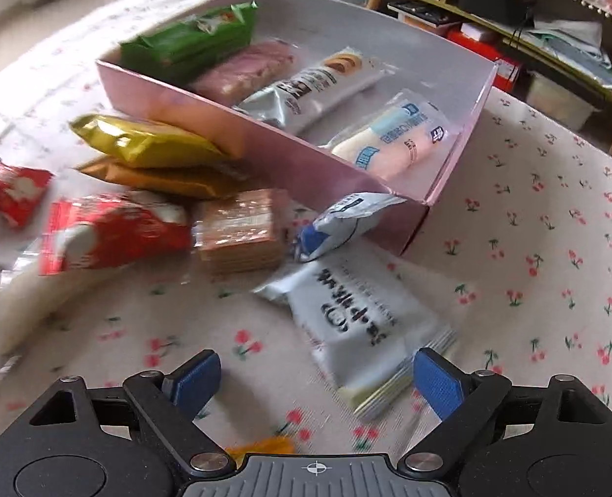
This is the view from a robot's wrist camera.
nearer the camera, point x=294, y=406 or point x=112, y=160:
Point x=294, y=406.
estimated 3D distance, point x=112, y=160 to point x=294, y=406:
0.160m.
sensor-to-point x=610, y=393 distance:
0.146m.
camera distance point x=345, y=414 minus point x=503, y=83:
-0.709m.
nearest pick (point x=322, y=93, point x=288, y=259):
Point x=288, y=259.
